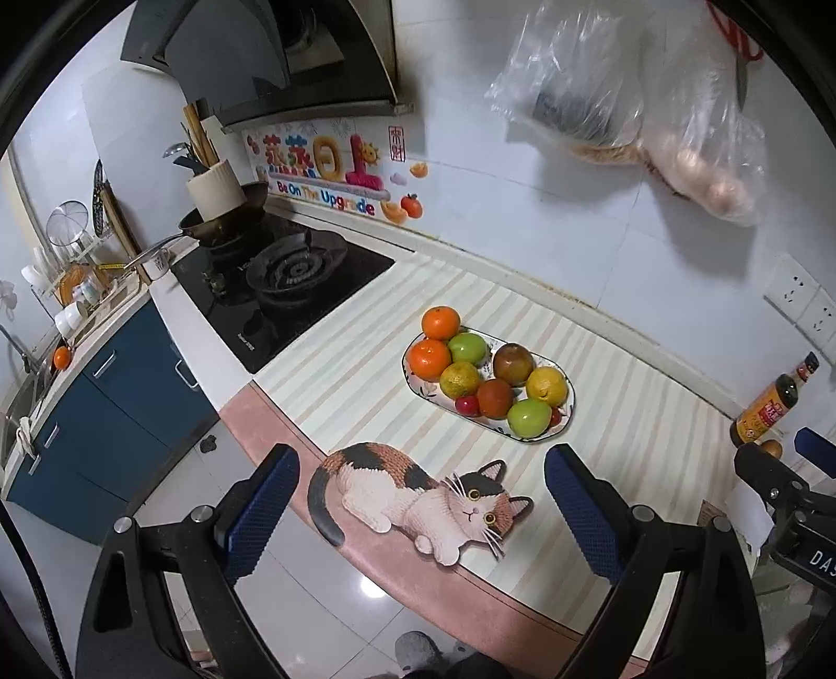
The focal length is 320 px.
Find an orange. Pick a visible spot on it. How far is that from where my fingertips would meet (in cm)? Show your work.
Where the fingertips would meet: at (419, 438), depth ≈ 13.1 cm
Orange: at (428, 356), depth ≈ 47.2 cm
Ahead = object depth - fingertip depth = 47.2 - 13.1 = 34.1 cm
Right of the fingertips ≈ 1.2 cm
Down from the fingertips ≈ -3.2 cm
Straight-line distance = √(ahead² + right² + down²) = √(34.1² + 1.2² + (-3.2)²) = 34.3 cm
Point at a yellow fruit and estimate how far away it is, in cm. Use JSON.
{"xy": [547, 385], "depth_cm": 42.1}
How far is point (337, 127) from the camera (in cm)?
61.1
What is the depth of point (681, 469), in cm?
37.3
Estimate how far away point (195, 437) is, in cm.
123.2
